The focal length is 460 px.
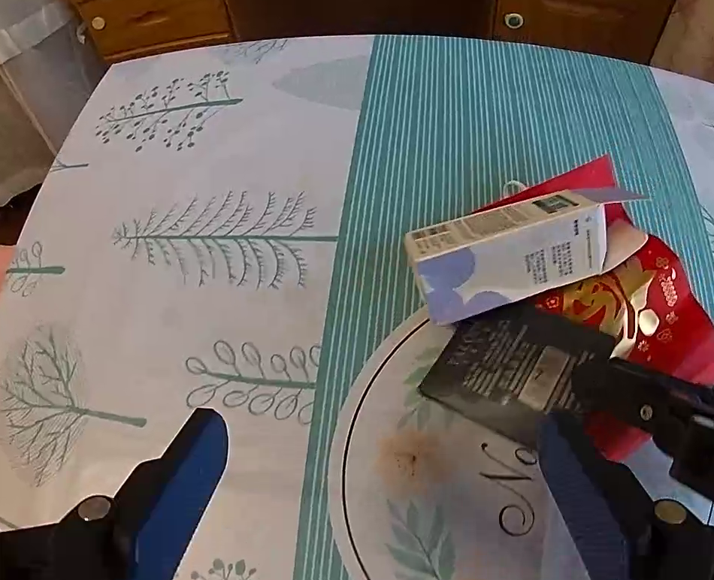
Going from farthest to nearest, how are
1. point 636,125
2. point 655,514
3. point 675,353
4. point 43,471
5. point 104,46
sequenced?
point 104,46 → point 636,125 → point 43,471 → point 675,353 → point 655,514

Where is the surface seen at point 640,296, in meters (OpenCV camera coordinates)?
(0.132, 0.003, 0.187)

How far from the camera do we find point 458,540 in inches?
7.05

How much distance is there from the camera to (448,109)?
0.926 ft

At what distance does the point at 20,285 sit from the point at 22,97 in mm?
852

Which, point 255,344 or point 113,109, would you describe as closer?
point 255,344

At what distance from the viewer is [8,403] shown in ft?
0.74

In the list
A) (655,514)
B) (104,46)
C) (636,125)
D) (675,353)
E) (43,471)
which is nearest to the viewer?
(655,514)

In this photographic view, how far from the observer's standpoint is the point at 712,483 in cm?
8.3

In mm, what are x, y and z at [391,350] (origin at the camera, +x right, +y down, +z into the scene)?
(16, 29, 219)

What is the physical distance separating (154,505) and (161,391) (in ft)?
0.51

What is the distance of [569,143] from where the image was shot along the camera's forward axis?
0.26 m

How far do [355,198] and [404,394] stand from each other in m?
0.11

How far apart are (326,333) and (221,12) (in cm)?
79.2

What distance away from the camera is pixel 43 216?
0.28m

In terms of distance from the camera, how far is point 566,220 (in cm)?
17.9

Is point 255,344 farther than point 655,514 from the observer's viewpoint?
Yes

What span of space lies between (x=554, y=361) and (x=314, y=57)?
0.27 m

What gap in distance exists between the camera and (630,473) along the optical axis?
8.0 centimetres

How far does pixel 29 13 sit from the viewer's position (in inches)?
25.75

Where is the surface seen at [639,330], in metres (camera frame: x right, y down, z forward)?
(0.130, 0.019, 0.185)

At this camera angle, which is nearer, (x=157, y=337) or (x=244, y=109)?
(x=157, y=337)

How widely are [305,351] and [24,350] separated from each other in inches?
7.43
